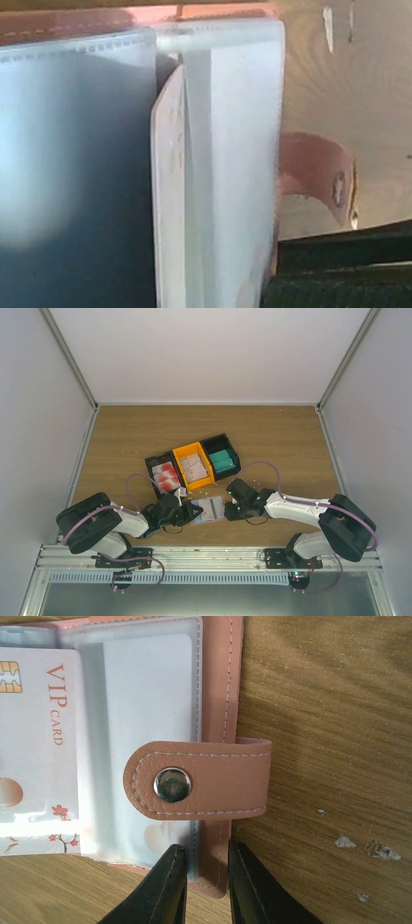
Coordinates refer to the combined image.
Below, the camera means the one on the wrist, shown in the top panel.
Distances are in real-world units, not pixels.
Operator: How much distance lies between the point at x=266, y=114 and the point at x=17, y=37, point to point?
Robot: Close to 0.089 meters.
Operator: Is it the point at x=294, y=279 or the point at x=284, y=118 that's farther from the camera?
Robot: The point at x=284, y=118 is further.
Operator: Depth ordering question: the point at x=288, y=118 in front of the point at x=244, y=117 relative to the camera?
Robot: No.
Operator: In this image, is the point at x=17, y=37 over 0.046 meters away from the camera?
Robot: Yes.
Operator: Depth of the point at x=266, y=114 from the viewer?
Robot: That's 0.164 meters.
Operator: Report the depth value at the point at x=235, y=232.
Robot: Its depth is about 0.157 meters.
